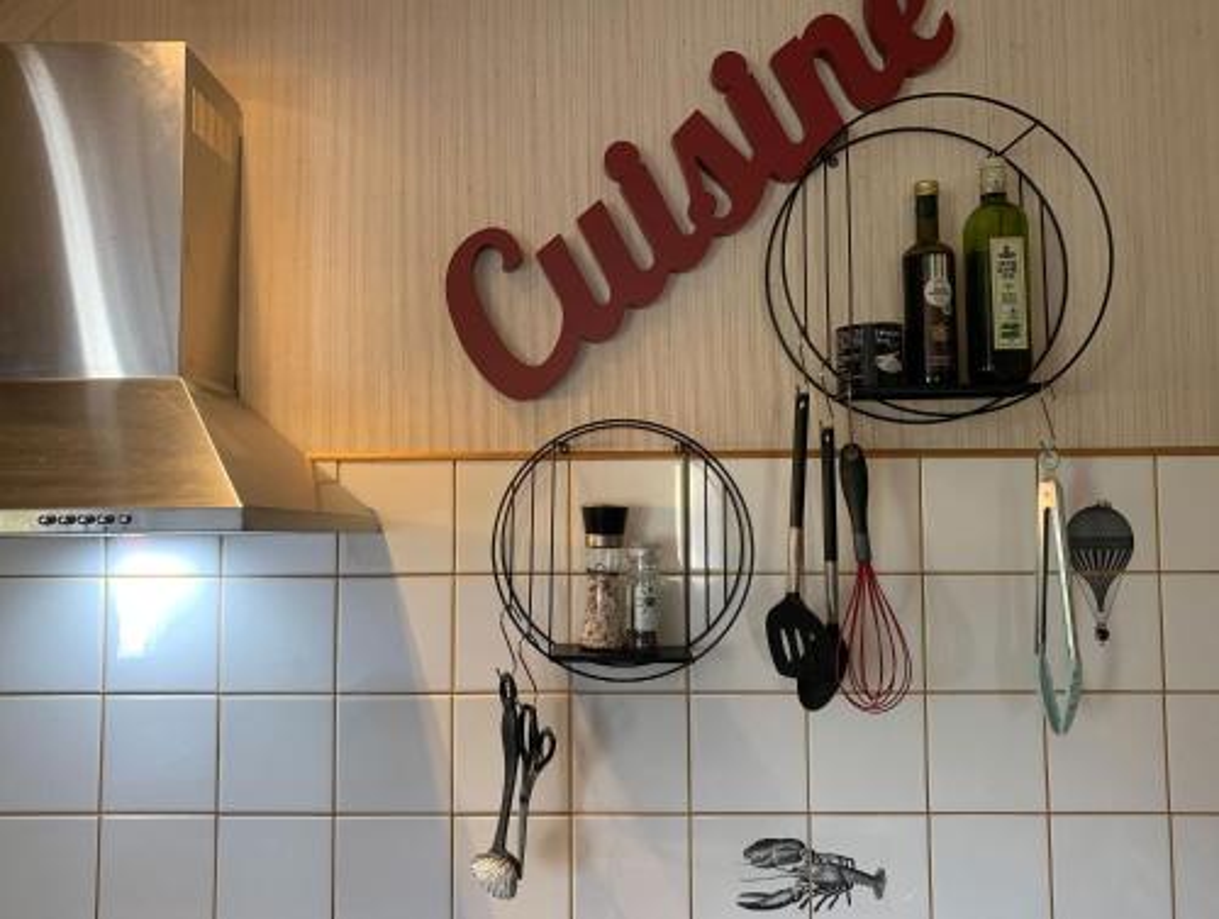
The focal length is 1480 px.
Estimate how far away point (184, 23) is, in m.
1.917
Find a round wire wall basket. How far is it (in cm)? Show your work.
Pixel: (874, 296)
Edges: (766, 286), (1108, 208)
Apparent size = sqrt((1108 - 766)^2 + (286 - 208)^2) = 351 px
True size ≈ 44.5 cm
Distance = focal length * true size / apparent size = 1480 * 44.5 / 351 = 187.6 cm
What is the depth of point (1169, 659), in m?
1.833
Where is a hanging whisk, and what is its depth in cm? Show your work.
Pixel: (869, 610)
Edges: (852, 444), (881, 710)
Apparent size = sqrt((881 - 852)^2 + (710 - 444)^2) = 268 px
True size ≈ 33.1 cm
Distance = focal length * true size / apparent size = 1480 * 33.1 / 268 = 182.8 cm
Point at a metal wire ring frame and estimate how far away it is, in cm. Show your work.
Pixel: (1027, 181)
Edges: (776, 332), (1098, 186)
Apparent size = sqrt((1098 - 776)^2 + (332 - 186)^2) = 354 px
True size ≈ 45.0 cm
Distance = focal length * true size / apparent size = 1480 * 45.0 / 354 = 188.1 cm
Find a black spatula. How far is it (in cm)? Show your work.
Pixel: (791, 608)
Edges: (788, 676), (803, 393)
Apparent size = sqrt((803 - 788)^2 + (676 - 393)^2) = 283 px
True size ≈ 34.6 cm
Distance = focal length * true size / apparent size = 1480 * 34.6 / 283 = 180.9 cm
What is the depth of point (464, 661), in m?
1.851
